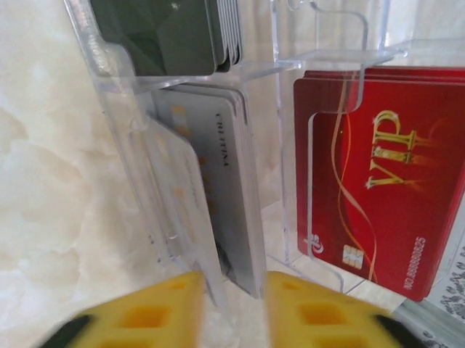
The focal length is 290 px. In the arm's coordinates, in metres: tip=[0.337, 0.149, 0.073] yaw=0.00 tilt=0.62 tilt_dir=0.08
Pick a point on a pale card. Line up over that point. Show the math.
Pale card: pixel (232, 188)
Going straight down, the gripper lands at: (170, 219)
Offset right in the image ≈ 0.008 m
Offset up in the image ≈ 0.028 m
Image right, in the arm's axes = (cos(yaw), sin(yaw)) = (cos(0.00), sin(0.00)) = (1.000, 0.000)
Image up, in the arm's axes = (-sin(yaw), cos(yaw)) = (0.000, 1.000)
Move = offset right × image right + offset up × image up = 0.008 × (1.000, 0.000) + 0.028 × (0.000, 1.000) = (0.008, 0.028) m
Goal = tip + move = (0.337, 0.149) + (0.008, 0.028) = (0.345, 0.177) m
Length of the move = √(0.008² + 0.028²) = 0.029 m
Lined up before the move (within 0.02 m)? 0.029 ≥ 0.02, so no
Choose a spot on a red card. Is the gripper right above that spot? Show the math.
Red card: pixel (370, 182)
Going straight down, the gripper lands at: (170, 219)
Offset right in the image ≈ 0.050 m
Offset up in the image ≈ 0.028 m
Image right, in the arm's axes = (cos(yaw), sin(yaw)) = (cos(0.00), sin(0.00)) = (1.000, 0.000)
Image up, in the arm's axes = (-sin(yaw), cos(yaw)) = (0.000, 1.000)
Move = offset right × image right + offset up × image up = 0.050 × (1.000, 0.000) + 0.028 × (0.000, 1.000) = (0.050, 0.028) m
Goal = tip + move = (0.337, 0.149) + (0.050, 0.028) = (0.387, 0.177) m
Length of the move = √(0.050² + 0.028²) = 0.057 m
Lined up (within 0.02 m)? 0.057 ≥ 0.02, so no
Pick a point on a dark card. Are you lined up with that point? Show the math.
Dark card: pixel (160, 37)
Going straight down, the gripper lands at: (170, 219)
Offset right in the image ≈ -0.007 m
Offset up in the image ≈ 0.074 m
Image right, in the arm's axes = (cos(yaw), sin(yaw)) = (cos(0.00), sin(0.00)) = (1.000, 0.000)
Image up, in the arm's axes = (-sin(yaw), cos(yaw)) = (0.000, 1.000)
Move = offset right × image right + offset up × image up = -0.007 × (1.000, 0.000) + 0.074 × (0.000, 1.000) = (-0.007, 0.074) m
Goal = tip + move = (0.337, 0.149) + (-0.007, 0.074) = (0.330, 0.223) m
Length of the move = √((-0.007)² + 0.074²) = 0.074 m
Lined up (within 0.02 m)? 0.074 ≥ 0.02, so no
